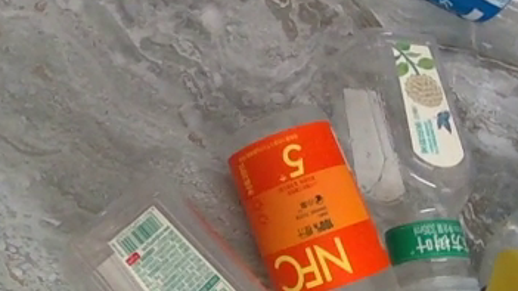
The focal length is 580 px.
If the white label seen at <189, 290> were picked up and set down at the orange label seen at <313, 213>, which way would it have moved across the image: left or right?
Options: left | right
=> right
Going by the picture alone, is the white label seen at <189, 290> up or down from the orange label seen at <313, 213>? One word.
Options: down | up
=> down
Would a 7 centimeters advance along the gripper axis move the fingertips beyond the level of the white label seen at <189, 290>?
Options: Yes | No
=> No
